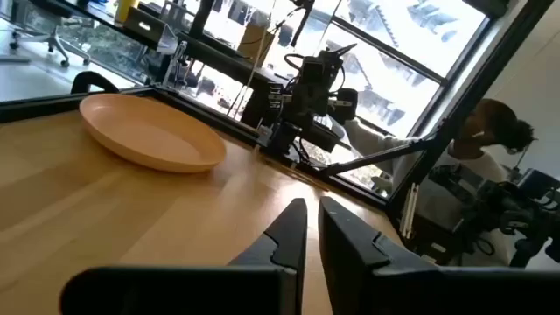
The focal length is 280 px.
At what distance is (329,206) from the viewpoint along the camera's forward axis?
9.3 centimetres

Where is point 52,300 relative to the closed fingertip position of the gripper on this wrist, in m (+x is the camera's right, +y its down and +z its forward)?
(-0.179, 0.083, 0.096)

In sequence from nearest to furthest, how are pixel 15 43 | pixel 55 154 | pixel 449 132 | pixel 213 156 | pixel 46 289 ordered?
pixel 46 289 < pixel 55 154 < pixel 213 156 < pixel 449 132 < pixel 15 43

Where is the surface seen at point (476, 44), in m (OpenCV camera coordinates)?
(1.796, -1.081, 2.595)

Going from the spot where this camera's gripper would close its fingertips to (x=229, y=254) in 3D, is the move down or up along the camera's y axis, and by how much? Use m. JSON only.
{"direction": "down", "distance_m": 0.093}

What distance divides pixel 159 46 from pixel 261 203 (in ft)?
4.740

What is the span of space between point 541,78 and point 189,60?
2.527 m

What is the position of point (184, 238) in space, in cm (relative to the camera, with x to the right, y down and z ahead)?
(-11.3, 8.9, 32.6)

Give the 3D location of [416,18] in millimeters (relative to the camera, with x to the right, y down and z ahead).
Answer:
(1256, -1327, 2623)

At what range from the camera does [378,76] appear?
2.803 metres

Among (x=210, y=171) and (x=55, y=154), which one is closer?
(x=55, y=154)

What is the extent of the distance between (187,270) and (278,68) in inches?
47.53

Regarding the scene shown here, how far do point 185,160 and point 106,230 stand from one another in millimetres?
227

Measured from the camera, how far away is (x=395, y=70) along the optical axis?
109.34 inches

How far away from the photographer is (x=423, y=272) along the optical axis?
0.127 ft

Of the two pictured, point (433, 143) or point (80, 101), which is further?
point (433, 143)

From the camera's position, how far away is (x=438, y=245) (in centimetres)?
80.0

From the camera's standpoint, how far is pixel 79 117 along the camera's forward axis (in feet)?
1.452

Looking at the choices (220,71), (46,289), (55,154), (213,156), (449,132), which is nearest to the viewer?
(46,289)

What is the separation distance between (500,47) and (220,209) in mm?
698

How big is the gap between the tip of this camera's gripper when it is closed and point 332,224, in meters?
0.030

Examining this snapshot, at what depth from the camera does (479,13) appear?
257.7 cm

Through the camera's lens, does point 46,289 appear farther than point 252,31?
No

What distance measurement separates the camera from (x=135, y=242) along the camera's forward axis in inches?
11.26

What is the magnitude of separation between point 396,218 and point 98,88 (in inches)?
29.59

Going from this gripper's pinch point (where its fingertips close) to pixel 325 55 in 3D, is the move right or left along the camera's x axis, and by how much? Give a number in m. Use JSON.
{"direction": "right", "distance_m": 0.079}

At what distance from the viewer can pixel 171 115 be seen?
60.8 centimetres
